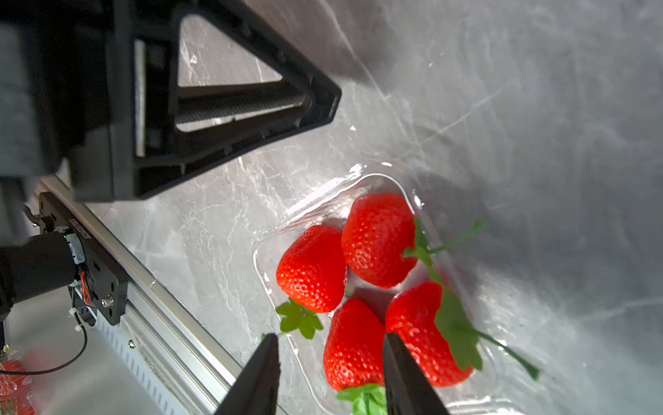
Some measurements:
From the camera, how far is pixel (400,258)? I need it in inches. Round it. 5 inches.
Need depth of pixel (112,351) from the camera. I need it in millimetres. 351 millimetres.
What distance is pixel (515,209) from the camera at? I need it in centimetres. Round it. 12 centimetres.
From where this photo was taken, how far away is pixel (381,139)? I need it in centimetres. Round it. 14 centimetres.
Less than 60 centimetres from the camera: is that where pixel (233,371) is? Yes.
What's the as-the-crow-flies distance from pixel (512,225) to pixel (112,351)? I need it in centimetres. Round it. 45 centimetres.
